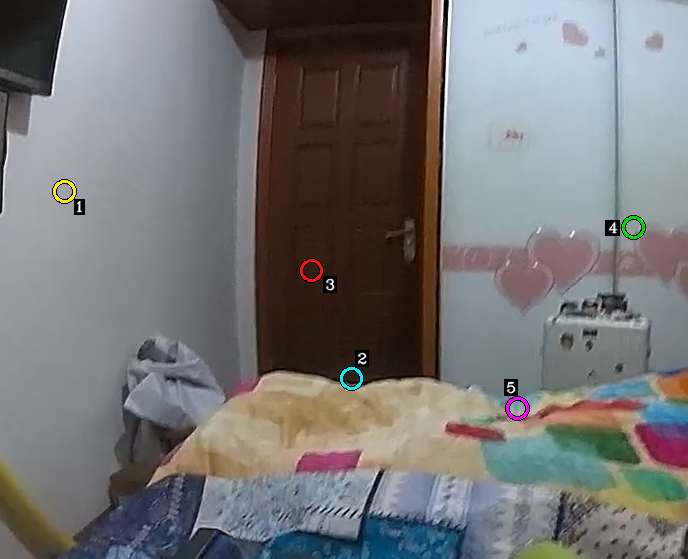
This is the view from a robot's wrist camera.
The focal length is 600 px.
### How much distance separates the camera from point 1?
About 1.61 metres.

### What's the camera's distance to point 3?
About 3.04 metres.

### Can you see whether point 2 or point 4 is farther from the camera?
Point 2.

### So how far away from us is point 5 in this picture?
About 1.18 metres.

